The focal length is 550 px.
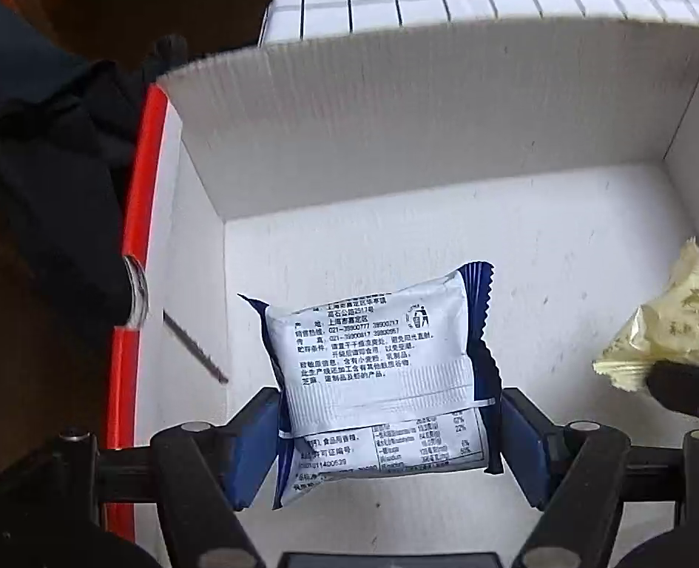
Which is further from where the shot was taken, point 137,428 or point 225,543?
point 137,428

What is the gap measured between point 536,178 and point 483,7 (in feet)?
0.586

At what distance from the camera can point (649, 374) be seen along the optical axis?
155 millimetres

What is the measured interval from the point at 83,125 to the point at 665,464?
0.716 m

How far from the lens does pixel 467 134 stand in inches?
10.62

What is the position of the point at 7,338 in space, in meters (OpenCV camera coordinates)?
(-0.815, 0.133, 1.139)

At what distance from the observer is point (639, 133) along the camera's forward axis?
27.2 centimetres

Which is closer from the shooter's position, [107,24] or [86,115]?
[86,115]

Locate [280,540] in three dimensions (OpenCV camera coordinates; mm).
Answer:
(-31, 110, 221)

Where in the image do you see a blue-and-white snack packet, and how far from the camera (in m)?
(382,359), 0.141 m

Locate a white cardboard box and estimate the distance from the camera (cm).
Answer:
(448, 86), 24.2 cm

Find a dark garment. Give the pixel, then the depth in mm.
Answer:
[4, 115], 541 mm

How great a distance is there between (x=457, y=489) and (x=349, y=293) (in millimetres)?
109

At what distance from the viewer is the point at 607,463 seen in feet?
0.269

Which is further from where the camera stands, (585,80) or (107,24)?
(107,24)

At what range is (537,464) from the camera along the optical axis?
0.100m

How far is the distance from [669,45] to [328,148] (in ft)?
0.583

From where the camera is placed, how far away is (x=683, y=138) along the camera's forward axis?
263 mm

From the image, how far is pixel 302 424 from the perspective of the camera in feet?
0.448

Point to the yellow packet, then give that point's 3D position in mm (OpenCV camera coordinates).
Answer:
(692, 322), at (106, 13, 150)

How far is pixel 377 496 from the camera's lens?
226mm
